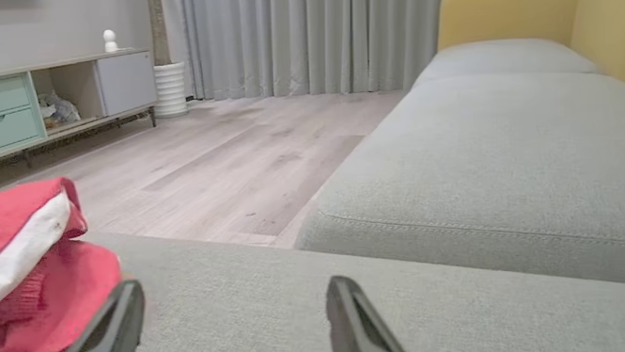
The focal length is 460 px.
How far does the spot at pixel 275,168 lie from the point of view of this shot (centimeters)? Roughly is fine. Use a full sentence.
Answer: The spot at pixel 275,168 lies at roughly 197cm from the camera.
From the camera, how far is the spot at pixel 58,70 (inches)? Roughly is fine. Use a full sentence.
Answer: The spot at pixel 58,70 has a depth from the camera of 101in.
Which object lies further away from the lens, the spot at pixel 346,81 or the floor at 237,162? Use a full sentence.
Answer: Given the spot at pixel 346,81 and the floor at 237,162, the farther one from the lens is the spot at pixel 346,81.
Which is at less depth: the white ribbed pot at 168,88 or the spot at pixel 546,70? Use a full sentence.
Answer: Between the white ribbed pot at 168,88 and the spot at pixel 546,70, the one closer to the camera is the spot at pixel 546,70.
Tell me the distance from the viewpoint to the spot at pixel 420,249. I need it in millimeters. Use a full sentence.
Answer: Measured from the camera, the spot at pixel 420,249 is 567mm away.
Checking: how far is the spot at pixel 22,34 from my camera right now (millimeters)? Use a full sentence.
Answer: In this image, the depth of the spot at pixel 22,34 is roughly 2399mm.
